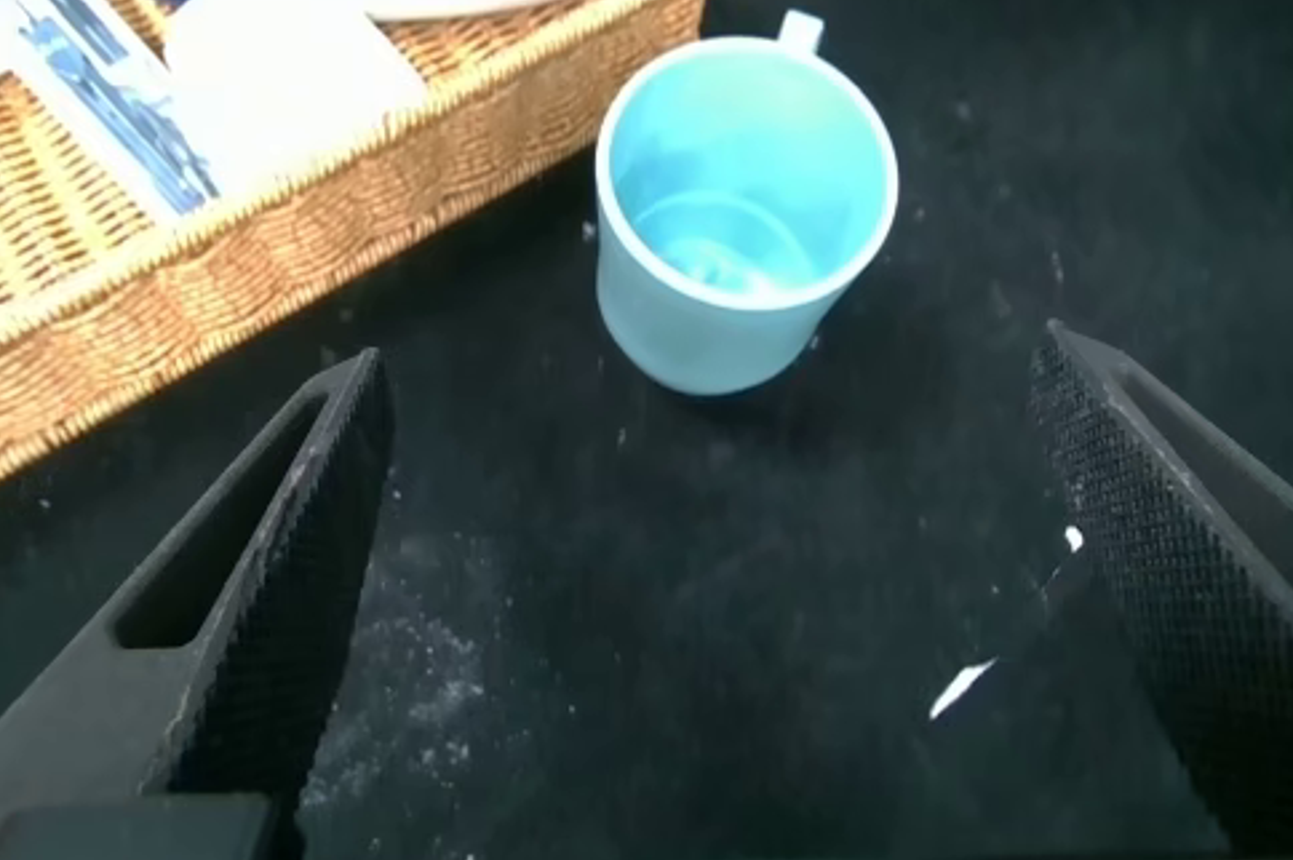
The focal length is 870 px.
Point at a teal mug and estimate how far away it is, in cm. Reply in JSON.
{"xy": [749, 185], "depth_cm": 28.3}
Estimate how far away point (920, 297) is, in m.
0.318
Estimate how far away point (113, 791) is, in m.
0.063
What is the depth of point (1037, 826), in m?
0.264
